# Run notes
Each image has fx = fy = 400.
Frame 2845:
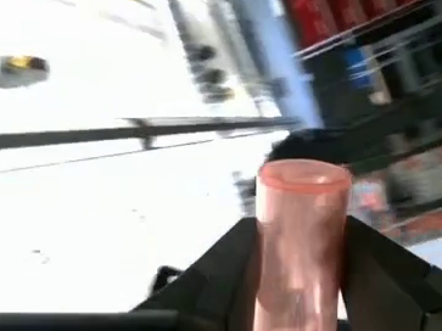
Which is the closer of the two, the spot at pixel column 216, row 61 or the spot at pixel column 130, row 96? The spot at pixel column 130, row 96
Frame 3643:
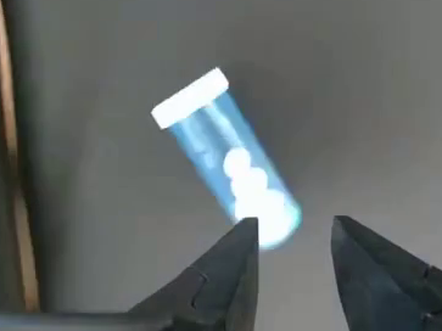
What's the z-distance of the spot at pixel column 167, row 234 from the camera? Roughly 0.6ft
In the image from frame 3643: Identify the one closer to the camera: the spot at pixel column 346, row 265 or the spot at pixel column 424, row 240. The spot at pixel column 346, row 265
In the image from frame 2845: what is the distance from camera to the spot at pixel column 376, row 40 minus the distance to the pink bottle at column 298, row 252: Roughly 12.4ft
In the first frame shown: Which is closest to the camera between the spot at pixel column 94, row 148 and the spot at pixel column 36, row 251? The spot at pixel column 94, row 148
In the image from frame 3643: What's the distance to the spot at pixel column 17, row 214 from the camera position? Roughly 0.6ft
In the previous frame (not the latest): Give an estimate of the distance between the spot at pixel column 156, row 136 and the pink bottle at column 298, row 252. Roughly 7.8ft
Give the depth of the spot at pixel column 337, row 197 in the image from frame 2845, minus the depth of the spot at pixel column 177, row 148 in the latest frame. -0.3ft
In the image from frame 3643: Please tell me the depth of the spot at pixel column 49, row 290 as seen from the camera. Roughly 0.6ft
